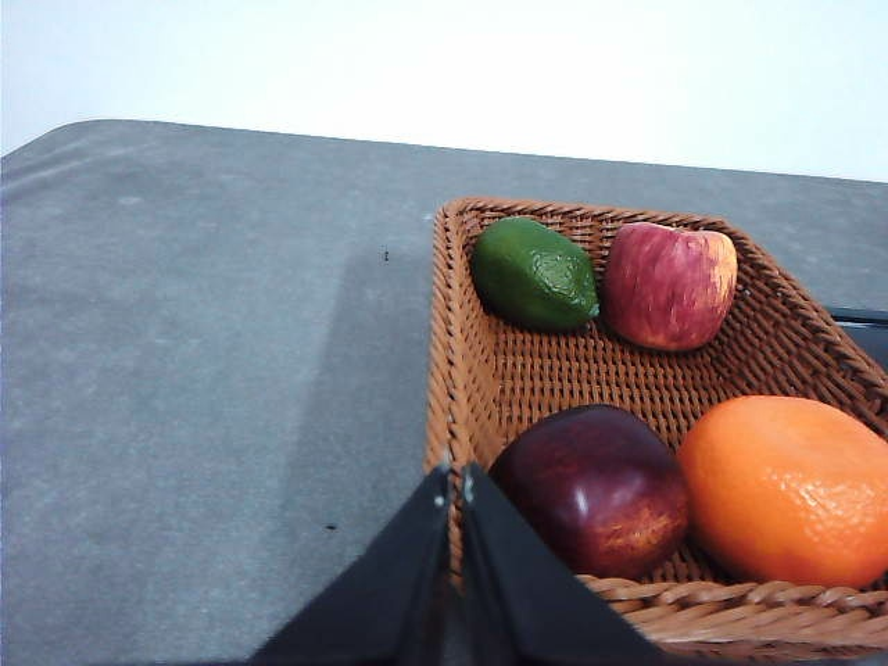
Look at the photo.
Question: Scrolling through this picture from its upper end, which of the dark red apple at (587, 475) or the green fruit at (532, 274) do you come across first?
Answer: the green fruit

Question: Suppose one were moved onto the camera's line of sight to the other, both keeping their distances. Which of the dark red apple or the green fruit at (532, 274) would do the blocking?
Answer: the dark red apple

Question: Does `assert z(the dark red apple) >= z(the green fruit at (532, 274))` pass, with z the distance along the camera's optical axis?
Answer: no

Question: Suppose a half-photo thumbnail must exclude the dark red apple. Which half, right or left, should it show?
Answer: left

